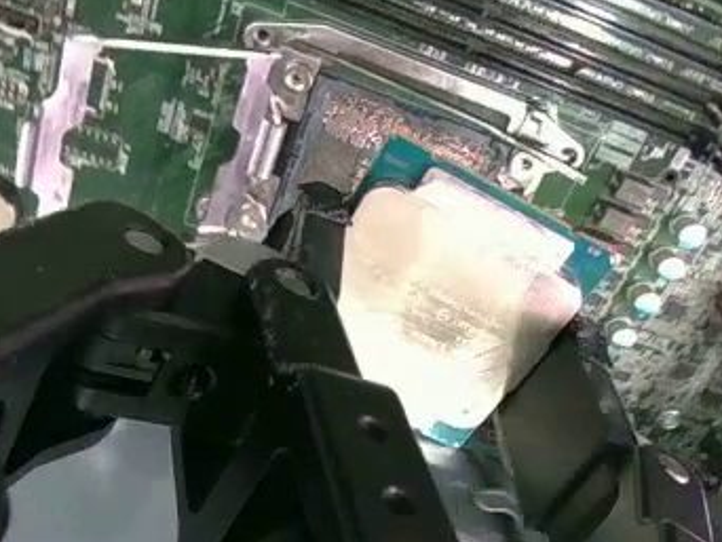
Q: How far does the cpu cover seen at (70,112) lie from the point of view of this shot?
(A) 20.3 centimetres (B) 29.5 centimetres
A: (A) 20.3 centimetres
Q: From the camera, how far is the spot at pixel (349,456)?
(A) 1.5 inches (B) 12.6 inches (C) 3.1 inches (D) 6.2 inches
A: (C) 3.1 inches
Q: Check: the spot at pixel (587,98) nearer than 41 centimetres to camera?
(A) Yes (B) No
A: (A) Yes
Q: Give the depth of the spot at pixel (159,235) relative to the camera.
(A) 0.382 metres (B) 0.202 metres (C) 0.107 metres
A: (C) 0.107 metres
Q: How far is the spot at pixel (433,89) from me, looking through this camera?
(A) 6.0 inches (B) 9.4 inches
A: (B) 9.4 inches
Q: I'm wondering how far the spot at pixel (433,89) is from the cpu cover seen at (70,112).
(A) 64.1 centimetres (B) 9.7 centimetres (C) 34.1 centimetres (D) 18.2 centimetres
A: (B) 9.7 centimetres
